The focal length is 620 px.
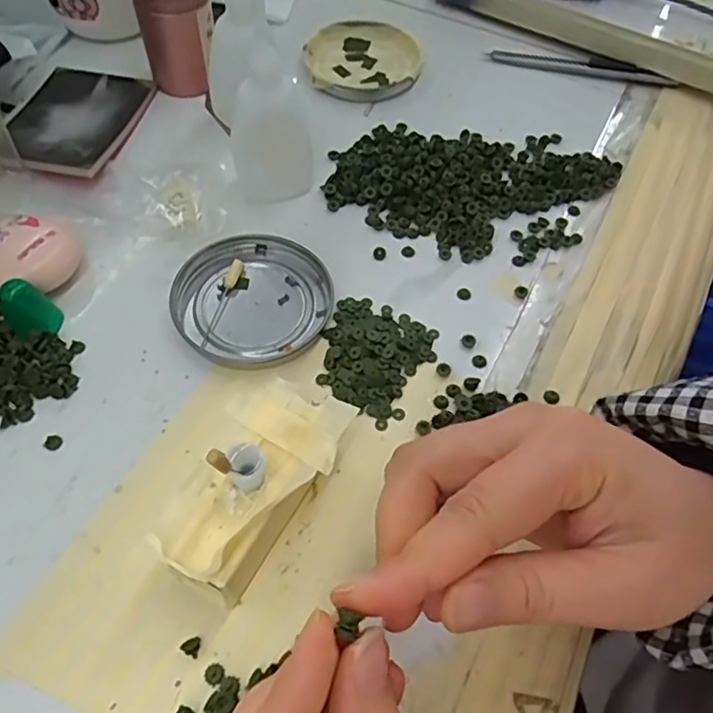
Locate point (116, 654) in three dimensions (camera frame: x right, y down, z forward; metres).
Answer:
(-0.090, 0.112, 0.231)

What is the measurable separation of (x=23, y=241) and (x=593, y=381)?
287 mm

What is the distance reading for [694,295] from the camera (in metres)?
0.338

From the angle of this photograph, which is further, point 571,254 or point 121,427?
point 571,254

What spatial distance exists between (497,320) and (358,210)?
104mm

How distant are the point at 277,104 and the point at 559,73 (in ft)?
0.751

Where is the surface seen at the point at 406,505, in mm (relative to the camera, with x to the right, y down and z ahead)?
(14, 43, 180)

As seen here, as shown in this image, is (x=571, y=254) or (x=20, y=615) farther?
(x=571, y=254)

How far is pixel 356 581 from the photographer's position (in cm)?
16.2

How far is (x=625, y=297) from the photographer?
326 millimetres

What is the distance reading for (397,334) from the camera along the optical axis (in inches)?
12.21

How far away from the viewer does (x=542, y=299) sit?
33.2cm

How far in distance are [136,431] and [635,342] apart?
0.809ft

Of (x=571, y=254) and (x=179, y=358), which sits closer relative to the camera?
(x=179, y=358)

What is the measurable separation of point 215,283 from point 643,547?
0.234m

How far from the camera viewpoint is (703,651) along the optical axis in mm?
211

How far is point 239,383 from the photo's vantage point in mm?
295

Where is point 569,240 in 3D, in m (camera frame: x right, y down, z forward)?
(0.120, -0.065, 0.354)

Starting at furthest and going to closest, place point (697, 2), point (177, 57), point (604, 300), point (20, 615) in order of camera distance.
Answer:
point (697, 2) > point (177, 57) > point (604, 300) > point (20, 615)

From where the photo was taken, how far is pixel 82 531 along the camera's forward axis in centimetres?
25.5

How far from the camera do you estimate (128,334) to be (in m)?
0.309

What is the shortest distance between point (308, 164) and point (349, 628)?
0.265 meters

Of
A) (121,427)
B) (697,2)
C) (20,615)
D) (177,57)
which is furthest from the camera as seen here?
(697,2)
